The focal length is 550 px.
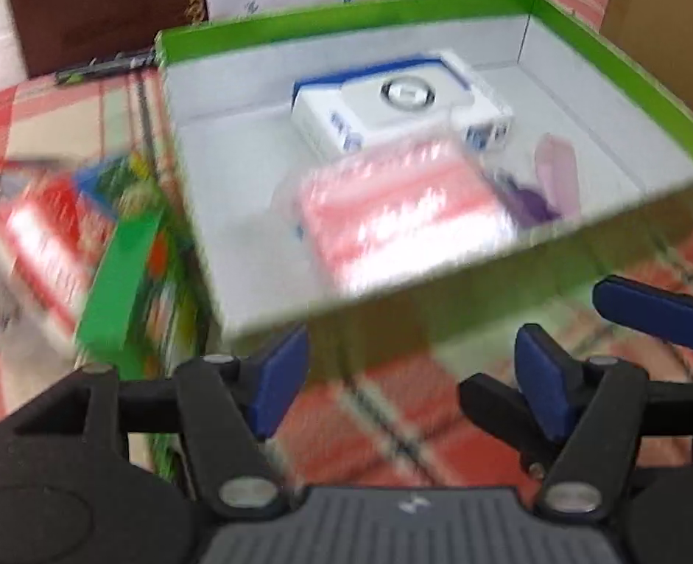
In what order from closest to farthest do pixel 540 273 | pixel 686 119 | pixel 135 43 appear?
pixel 540 273 < pixel 686 119 < pixel 135 43

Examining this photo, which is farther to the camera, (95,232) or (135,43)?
(135,43)

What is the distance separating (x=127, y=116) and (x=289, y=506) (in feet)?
1.138

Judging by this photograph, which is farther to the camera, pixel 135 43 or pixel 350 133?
pixel 135 43

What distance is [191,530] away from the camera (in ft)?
0.193

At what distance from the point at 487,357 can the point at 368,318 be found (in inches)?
2.87

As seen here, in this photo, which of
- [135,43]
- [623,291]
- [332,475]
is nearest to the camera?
[623,291]

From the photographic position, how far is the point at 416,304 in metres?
0.206

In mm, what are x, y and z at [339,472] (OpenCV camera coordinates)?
(-4, 76, 209)

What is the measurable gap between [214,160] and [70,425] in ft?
0.828

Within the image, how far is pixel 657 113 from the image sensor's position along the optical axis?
0.283m

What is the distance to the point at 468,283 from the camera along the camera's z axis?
210mm

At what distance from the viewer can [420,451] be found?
0.704 feet

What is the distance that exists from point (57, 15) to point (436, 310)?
383 millimetres

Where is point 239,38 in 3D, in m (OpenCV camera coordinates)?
(-0.067, -0.144, 0.303)

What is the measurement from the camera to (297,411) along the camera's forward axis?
0.225 metres

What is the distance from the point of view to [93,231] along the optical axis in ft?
0.620

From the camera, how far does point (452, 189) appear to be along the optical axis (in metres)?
0.261

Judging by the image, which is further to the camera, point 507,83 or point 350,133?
point 507,83

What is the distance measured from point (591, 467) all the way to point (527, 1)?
37.9 cm

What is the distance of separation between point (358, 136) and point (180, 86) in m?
0.121

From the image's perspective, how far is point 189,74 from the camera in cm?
30.8

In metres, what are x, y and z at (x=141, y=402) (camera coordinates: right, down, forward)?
(-0.037, 0.022, 0.092)
